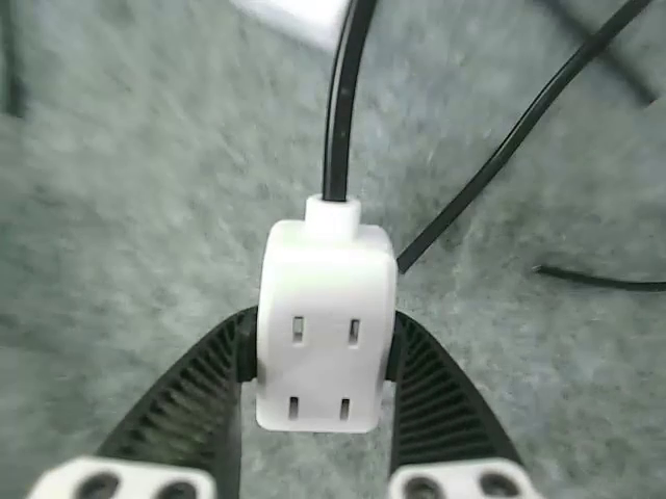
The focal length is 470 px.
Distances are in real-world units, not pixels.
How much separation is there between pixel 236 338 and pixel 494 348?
104mm

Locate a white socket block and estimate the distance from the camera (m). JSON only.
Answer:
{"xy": [324, 281], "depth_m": 0.110}

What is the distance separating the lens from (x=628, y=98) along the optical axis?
167 mm

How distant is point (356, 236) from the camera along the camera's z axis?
0.383 ft

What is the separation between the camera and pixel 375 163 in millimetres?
175

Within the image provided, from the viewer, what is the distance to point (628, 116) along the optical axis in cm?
16.7

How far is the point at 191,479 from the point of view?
74 mm

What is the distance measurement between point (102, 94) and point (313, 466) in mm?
167

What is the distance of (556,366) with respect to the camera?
6.87 inches

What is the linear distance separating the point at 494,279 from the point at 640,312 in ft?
0.174

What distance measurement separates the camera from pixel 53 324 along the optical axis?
0.189 m

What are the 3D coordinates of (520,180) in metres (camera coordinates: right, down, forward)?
(0.064, -0.025, 0.171)

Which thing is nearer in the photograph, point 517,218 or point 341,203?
point 341,203

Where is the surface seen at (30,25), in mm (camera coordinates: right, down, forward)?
(-123, -88, 183)

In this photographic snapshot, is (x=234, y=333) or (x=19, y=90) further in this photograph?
(x=19, y=90)

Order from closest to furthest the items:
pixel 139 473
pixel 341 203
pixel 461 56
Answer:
pixel 139 473 → pixel 341 203 → pixel 461 56

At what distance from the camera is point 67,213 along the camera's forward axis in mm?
186

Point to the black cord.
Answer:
(343, 115)

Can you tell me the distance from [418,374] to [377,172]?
0.091m
